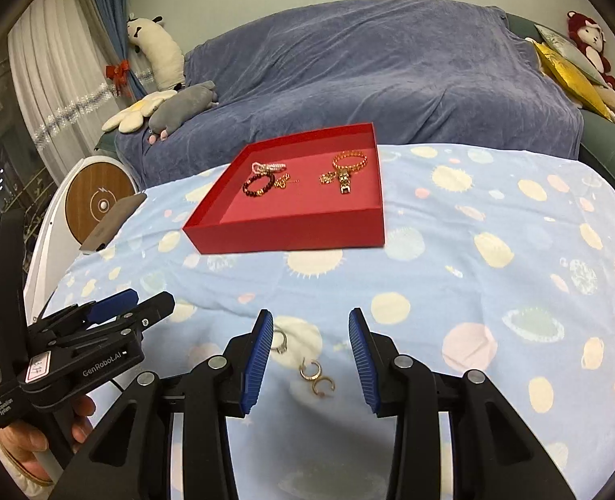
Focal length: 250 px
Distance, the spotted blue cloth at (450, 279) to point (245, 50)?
approximately 159.7cm

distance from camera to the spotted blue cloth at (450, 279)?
approximately 20.5cm

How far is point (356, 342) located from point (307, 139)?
approximately 39.4cm

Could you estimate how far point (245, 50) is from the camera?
approximately 109.9cm

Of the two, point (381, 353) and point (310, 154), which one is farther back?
point (310, 154)

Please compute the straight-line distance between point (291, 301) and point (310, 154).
approximately 30.2cm

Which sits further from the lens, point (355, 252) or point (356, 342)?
point (355, 252)

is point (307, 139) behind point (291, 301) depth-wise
yes

